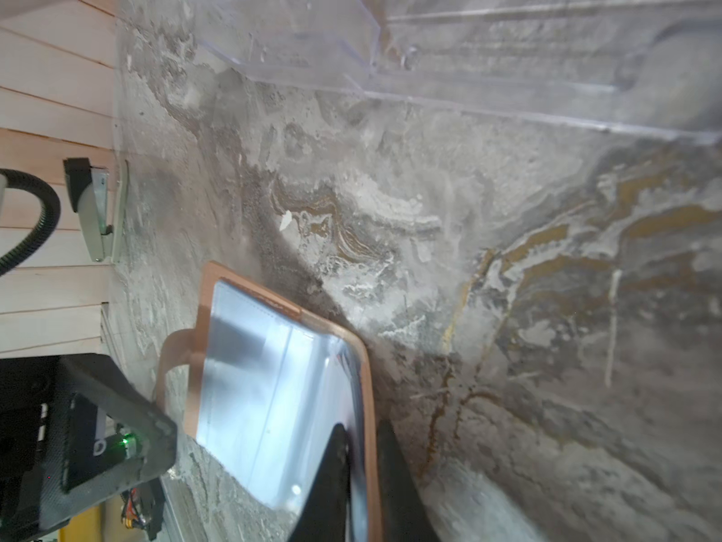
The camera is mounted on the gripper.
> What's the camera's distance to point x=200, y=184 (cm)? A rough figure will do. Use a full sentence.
The camera is separated from point x=200, y=184 by 23 cm.
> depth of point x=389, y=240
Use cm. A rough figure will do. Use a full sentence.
Along the camera's viewing axis, point x=389, y=240 is 11 cm out.
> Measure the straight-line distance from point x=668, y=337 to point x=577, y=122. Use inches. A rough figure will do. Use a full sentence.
The distance of point x=668, y=337 from point x=577, y=122 is about 2 in.
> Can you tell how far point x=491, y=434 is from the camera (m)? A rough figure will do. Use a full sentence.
Point x=491, y=434 has a depth from the camera of 0.09 m.
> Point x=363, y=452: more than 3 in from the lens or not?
Yes.
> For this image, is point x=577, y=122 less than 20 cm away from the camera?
Yes.
